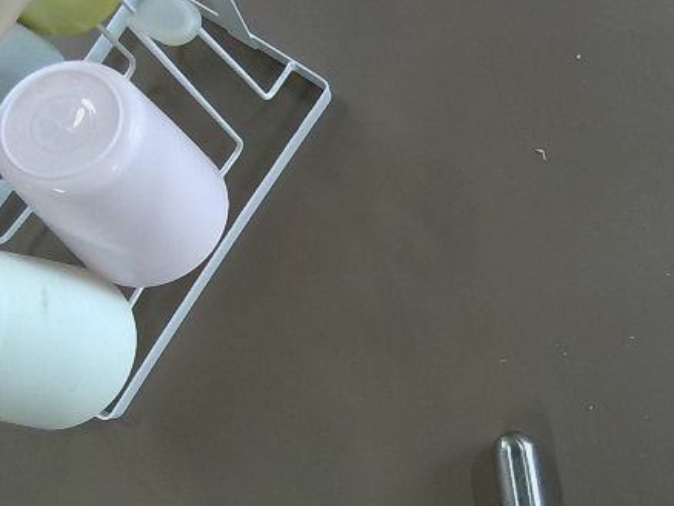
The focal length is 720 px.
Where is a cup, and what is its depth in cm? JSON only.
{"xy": [110, 173], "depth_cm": 25.9}
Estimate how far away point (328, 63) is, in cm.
42.8
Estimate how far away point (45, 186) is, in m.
0.257
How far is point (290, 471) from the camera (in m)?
0.403
